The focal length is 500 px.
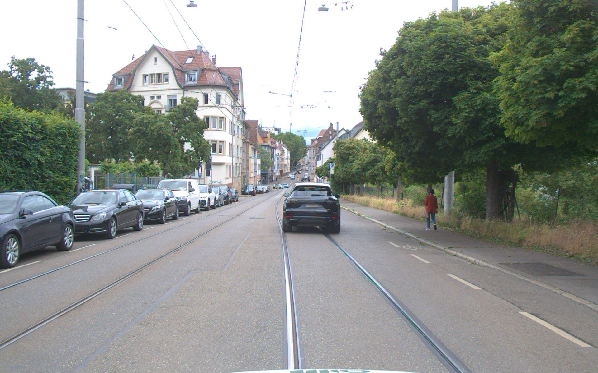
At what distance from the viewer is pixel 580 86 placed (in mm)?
8353

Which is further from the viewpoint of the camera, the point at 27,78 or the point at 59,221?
the point at 27,78

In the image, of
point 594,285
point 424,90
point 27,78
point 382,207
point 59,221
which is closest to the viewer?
point 594,285

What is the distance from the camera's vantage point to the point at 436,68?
45.8 ft

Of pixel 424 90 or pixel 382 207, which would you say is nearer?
pixel 424 90

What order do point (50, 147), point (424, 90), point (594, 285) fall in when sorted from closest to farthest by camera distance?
1. point (594, 285)
2. point (424, 90)
3. point (50, 147)

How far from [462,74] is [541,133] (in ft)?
12.5

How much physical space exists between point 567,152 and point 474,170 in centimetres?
520

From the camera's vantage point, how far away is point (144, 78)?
7549cm

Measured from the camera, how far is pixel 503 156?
46.7 feet

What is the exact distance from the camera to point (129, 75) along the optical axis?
7800 cm

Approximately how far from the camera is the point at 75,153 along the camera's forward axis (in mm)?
21272

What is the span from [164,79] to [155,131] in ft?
114

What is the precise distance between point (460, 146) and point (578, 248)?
4821 millimetres

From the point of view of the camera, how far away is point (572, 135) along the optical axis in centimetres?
1003

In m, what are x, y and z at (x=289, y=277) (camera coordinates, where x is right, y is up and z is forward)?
(-0.25, -1.55, 8.68)

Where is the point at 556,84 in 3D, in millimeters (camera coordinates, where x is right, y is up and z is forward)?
(4439, 1661, 8842)

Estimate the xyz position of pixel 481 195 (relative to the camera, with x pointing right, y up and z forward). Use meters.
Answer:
(7.12, -0.46, 20.14)

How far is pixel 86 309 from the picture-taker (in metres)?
6.26

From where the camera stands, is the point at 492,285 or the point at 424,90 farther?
the point at 424,90

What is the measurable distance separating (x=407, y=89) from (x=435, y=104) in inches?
38.6

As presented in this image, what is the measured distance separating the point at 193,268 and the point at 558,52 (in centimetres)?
740

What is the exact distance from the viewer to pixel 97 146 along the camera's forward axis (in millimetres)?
51554
